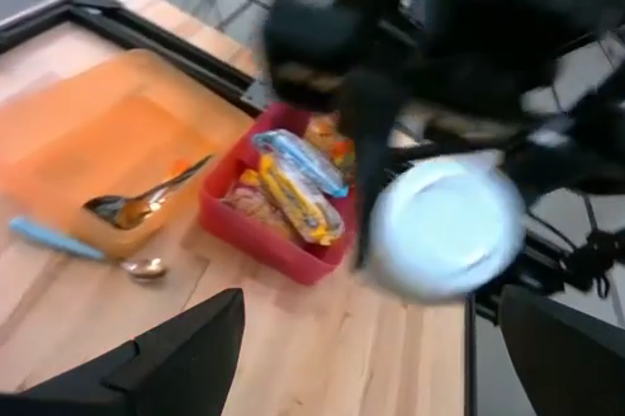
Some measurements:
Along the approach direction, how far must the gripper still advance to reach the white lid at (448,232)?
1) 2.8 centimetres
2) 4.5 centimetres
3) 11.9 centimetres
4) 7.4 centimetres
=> 1
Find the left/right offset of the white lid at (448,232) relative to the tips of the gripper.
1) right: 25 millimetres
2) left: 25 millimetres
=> 1
